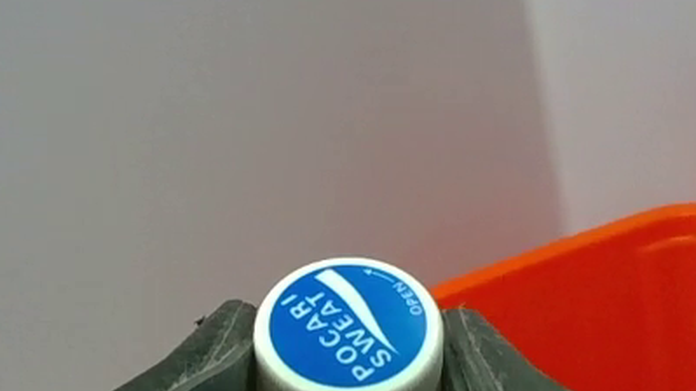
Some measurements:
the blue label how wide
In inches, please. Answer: Just about 0.9 in.
